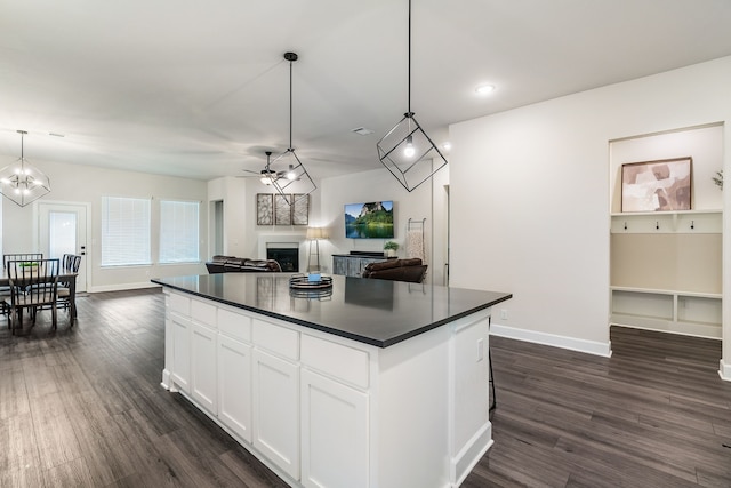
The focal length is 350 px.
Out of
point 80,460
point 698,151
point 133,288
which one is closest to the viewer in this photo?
point 80,460

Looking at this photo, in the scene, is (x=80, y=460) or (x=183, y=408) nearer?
(x=80, y=460)

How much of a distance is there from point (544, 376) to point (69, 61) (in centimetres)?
503

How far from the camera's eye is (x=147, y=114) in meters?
4.33

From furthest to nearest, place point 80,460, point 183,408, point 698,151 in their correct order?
point 698,151 → point 183,408 → point 80,460

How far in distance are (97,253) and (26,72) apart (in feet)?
18.3

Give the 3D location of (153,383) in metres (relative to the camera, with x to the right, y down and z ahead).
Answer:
(-1.83, 1.20, 2.98)

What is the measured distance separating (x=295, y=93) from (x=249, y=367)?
9.54 feet

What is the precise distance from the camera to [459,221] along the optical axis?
181 inches

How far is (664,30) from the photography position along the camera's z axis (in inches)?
102

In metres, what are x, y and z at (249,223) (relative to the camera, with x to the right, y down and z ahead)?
(-2.96, -0.53, 8.84)

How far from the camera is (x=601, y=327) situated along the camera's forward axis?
3592 millimetres

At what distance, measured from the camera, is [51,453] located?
6.64 feet

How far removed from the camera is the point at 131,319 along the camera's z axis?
5.19 metres

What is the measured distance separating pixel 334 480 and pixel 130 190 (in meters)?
8.81

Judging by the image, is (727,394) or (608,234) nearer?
(727,394)

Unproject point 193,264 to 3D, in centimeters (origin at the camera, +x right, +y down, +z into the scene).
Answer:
(-457, 55, 918)

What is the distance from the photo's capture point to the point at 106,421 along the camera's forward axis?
2373 mm

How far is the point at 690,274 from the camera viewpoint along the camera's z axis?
14.2 ft

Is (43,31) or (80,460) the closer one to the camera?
(80,460)

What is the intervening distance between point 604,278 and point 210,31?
4229mm

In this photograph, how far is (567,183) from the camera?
3.78 metres

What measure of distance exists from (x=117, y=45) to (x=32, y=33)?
545 mm
